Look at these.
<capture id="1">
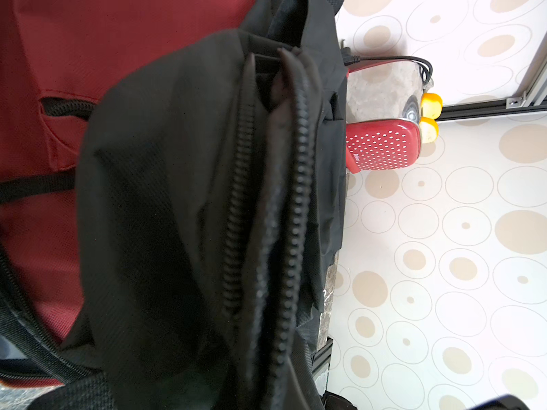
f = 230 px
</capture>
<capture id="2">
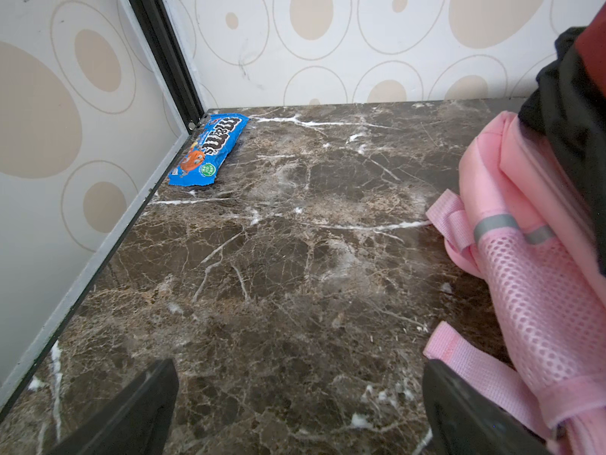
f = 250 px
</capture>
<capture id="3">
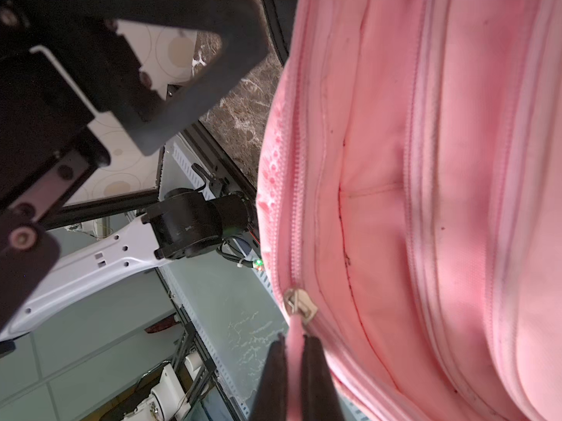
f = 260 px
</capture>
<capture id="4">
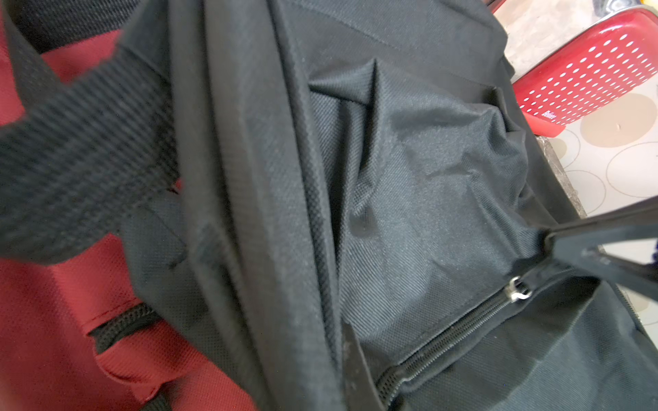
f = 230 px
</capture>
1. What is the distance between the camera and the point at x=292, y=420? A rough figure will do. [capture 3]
7 centimeters
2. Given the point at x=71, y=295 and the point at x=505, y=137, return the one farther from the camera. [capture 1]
the point at x=505, y=137
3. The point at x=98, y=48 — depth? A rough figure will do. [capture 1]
13 centimeters
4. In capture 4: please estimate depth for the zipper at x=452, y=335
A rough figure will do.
11 centimeters
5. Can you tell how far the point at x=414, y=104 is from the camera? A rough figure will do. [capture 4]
11 centimeters
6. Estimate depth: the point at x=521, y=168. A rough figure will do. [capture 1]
65 centimeters
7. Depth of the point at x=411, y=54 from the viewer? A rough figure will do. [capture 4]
15 centimeters
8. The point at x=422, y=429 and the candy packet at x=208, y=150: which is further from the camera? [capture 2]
the candy packet at x=208, y=150
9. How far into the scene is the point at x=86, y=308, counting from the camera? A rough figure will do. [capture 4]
9 centimeters
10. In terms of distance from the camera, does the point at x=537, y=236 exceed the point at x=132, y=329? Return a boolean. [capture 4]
true
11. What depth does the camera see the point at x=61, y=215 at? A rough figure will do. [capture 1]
13 centimeters
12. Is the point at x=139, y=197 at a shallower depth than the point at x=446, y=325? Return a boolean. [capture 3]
false
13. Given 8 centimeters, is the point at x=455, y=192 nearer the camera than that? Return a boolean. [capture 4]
false
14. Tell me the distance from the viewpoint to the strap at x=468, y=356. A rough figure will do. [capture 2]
16 centimeters
